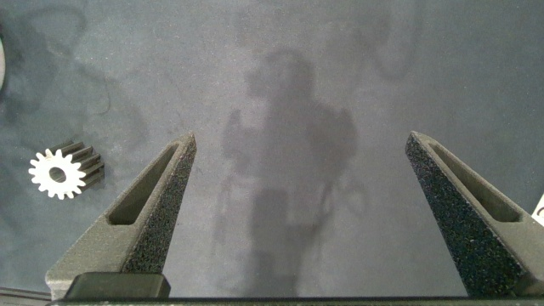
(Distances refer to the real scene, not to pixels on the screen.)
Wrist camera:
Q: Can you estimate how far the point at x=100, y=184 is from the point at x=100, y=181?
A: 0.004 metres
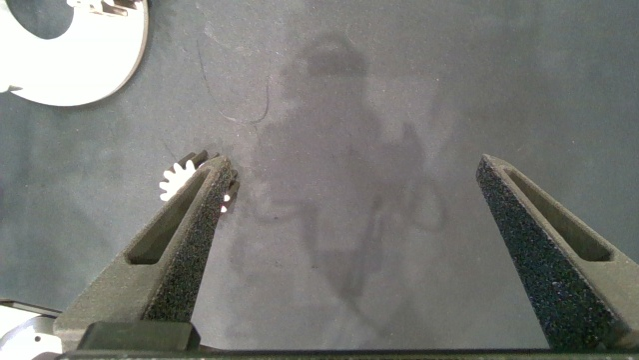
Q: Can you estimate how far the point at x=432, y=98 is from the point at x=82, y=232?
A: 0.310 metres
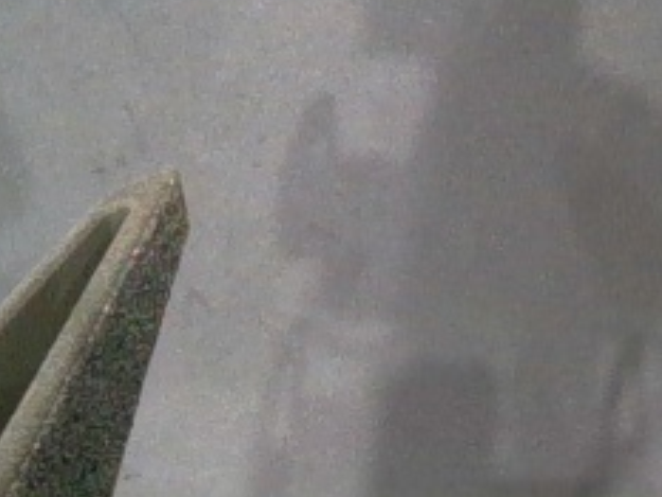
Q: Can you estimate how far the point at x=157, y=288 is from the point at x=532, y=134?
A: 0.167 metres
